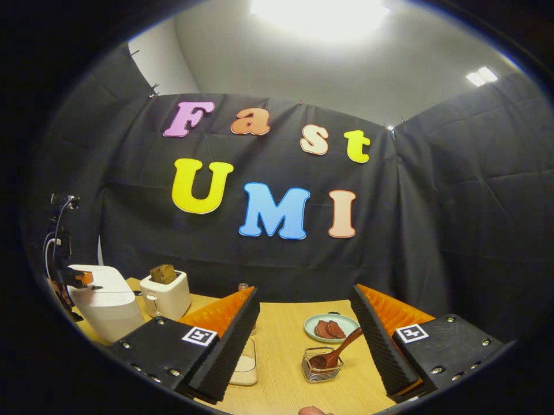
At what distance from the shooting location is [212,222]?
921mm

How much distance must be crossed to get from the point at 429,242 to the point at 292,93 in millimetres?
2631

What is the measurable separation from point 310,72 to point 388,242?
237.6 cm

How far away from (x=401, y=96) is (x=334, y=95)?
95.6 cm

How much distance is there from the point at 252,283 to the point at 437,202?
1.117 meters

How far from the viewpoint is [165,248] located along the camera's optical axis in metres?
0.859

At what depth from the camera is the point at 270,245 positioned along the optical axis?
0.937 metres

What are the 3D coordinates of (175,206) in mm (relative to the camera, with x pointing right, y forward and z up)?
(-550, 890, 8)

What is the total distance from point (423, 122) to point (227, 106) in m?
1.323

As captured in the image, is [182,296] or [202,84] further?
[202,84]

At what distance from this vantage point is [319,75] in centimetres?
175.5

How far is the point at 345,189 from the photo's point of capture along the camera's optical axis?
3.399 ft

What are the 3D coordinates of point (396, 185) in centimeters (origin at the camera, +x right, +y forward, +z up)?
(75.6, 100.0, 16.3)

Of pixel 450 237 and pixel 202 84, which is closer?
pixel 450 237

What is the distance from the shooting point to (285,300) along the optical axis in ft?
2.929

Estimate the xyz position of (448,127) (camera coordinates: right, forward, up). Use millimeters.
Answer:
(987, 638, 566)

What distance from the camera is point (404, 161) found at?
1007 mm

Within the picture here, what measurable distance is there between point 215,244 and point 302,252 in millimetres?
455

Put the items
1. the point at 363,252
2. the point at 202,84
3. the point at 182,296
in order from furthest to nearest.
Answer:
1. the point at 202,84
2. the point at 363,252
3. the point at 182,296

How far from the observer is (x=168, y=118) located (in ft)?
2.981

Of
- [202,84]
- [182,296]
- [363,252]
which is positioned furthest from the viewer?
[202,84]

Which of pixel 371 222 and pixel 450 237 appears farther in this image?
pixel 371 222

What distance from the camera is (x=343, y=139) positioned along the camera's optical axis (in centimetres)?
110.6
